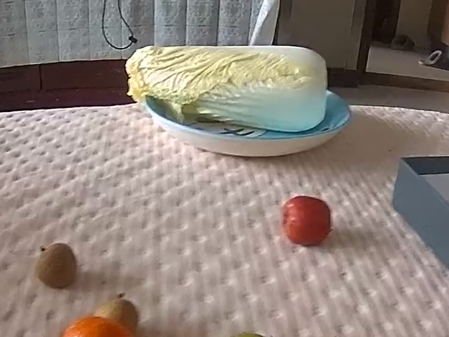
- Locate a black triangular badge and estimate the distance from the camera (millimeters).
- I don't see the black triangular badge anywhere in the frame.
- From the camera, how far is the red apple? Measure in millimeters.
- It's 325 millimeters away.
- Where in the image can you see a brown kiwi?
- (56, 265)
